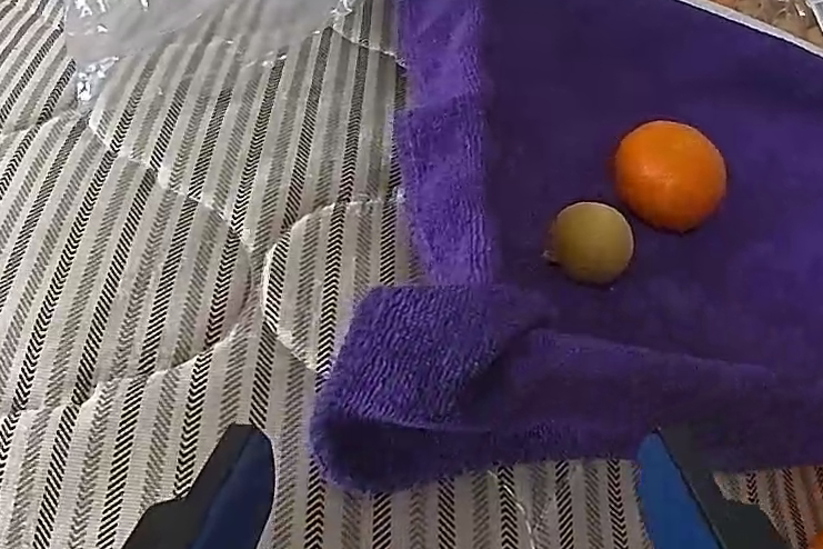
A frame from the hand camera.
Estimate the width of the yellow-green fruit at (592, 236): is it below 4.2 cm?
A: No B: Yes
B
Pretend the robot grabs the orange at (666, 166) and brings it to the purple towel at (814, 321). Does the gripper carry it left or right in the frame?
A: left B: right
B
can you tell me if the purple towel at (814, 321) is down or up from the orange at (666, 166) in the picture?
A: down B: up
A
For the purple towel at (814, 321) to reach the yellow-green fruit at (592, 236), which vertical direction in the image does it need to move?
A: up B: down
A
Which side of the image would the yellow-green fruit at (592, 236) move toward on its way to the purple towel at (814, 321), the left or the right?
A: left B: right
B
